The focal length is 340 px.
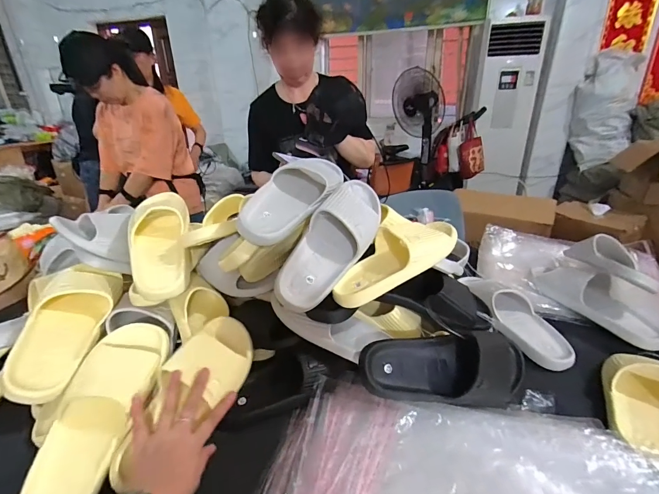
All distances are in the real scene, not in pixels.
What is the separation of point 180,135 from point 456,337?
4.615 ft

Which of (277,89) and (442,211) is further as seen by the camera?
(442,211)

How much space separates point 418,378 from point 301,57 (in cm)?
98.3

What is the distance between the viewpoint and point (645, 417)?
20.29 inches

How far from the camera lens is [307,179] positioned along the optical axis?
624 mm

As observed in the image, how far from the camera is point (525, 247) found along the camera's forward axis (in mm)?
955

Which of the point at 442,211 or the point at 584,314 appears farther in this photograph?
the point at 442,211

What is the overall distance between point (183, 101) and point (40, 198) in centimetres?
102.6

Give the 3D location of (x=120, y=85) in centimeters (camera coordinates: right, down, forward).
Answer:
(-79.2, -61.3, 128.7)

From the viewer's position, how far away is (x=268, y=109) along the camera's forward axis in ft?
3.913

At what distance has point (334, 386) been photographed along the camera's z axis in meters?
0.567

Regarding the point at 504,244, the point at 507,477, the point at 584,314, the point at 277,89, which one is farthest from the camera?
the point at 277,89

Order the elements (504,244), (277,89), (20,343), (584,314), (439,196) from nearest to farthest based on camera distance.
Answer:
1. (20,343)
2. (584,314)
3. (504,244)
4. (277,89)
5. (439,196)

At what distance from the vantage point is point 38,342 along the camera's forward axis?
500 mm

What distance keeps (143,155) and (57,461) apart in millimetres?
1221

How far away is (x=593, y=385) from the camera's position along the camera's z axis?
0.585 m

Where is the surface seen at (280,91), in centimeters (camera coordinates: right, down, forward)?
(-16.9, -54.0, 117.7)

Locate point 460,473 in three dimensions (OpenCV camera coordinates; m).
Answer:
(0.167, 0.287, 0.431)

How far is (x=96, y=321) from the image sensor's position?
0.563 meters

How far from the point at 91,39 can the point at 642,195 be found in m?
2.969

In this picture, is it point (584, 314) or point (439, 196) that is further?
point (439, 196)

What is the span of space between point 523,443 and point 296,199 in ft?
1.608

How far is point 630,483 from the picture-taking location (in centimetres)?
40.8
